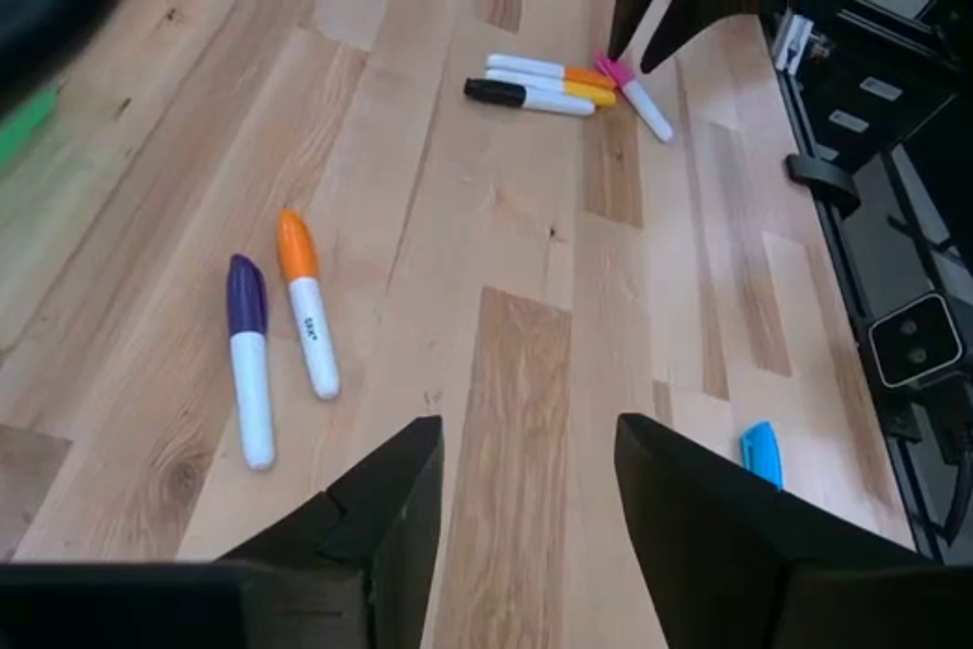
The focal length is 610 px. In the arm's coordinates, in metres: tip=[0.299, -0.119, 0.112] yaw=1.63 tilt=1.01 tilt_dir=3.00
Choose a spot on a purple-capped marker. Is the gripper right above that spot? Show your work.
Purple-capped marker: at (250, 363)
Where the gripper would land: (407, 600)
Error right in the image: about -0.067 m
Error up in the image: about 0.074 m
Image right, in the arm's axes = (cos(yaw), sin(yaw)) = (cos(1.63), sin(1.63)) = (-0.059, 0.998)
Image up, in the arm's axes = (-sin(yaw), cos(yaw)) = (-0.998, -0.059)
Move = error right * image right + error up * image up = -0.067 * (-0.059, 0.998) + 0.074 * (-0.998, -0.059) = (-0.070, -0.071) m
Target = tip + move = (0.299, -0.119) + (-0.070, -0.071) = (0.229, -0.190) m
Distance to move = sqrt((-0.070)^2 + (-0.071)^2) = 0.100 m
Lined up (within 0.02 m)? 0.100 >= 0.02, so no
